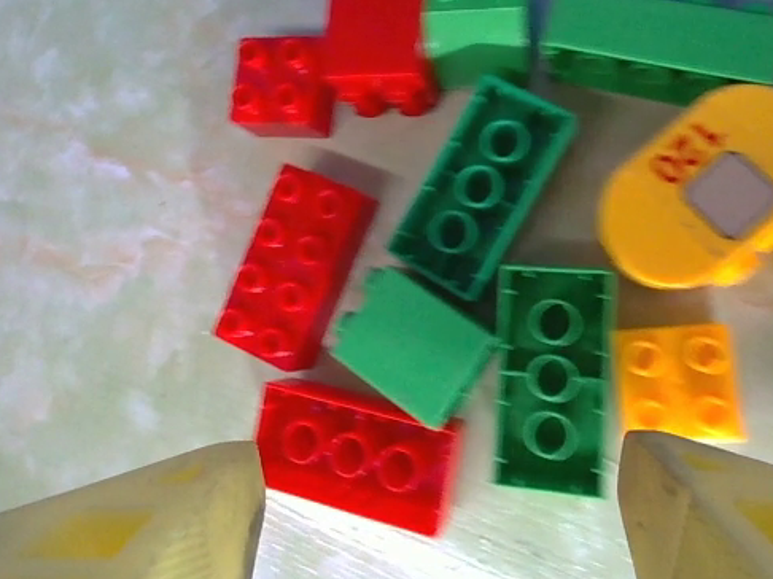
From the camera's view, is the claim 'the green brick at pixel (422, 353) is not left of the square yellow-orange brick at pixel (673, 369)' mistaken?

yes

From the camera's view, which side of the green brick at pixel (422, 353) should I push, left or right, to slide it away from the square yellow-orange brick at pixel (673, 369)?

right

